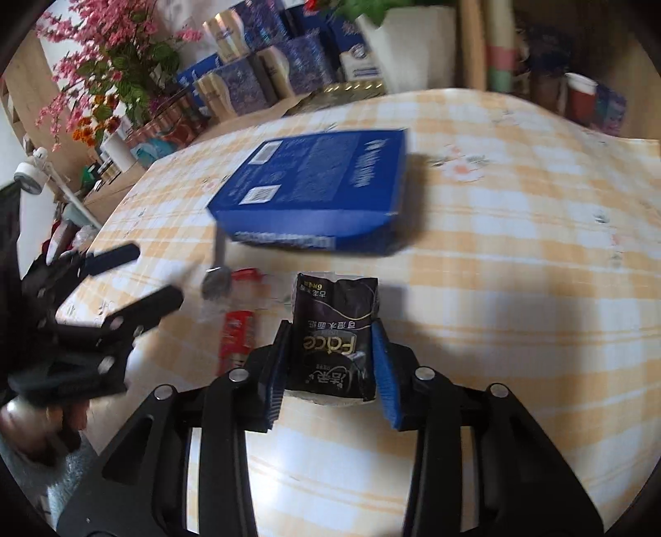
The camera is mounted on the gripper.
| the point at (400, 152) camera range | 17.3 centimeters |
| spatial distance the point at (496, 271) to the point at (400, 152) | 11.0 centimeters |
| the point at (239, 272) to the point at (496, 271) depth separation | 4.6 centimeters |
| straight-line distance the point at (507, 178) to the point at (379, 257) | 15.6 centimeters |
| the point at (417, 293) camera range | 15.3 centimeters |
